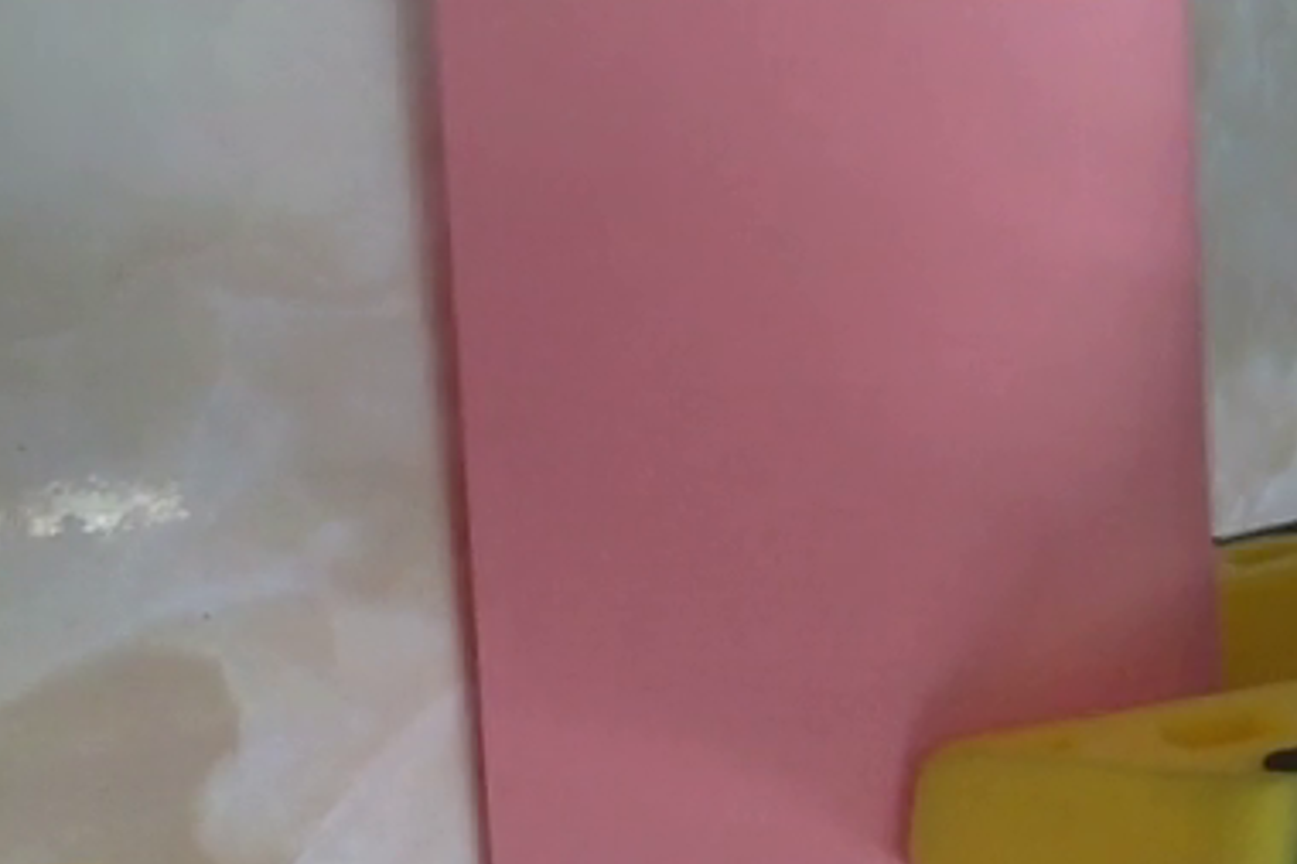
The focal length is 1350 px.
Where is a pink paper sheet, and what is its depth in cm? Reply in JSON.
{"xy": [820, 182], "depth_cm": 13.4}
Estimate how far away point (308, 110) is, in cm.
13.9
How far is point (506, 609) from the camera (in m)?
0.149
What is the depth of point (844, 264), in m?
0.135
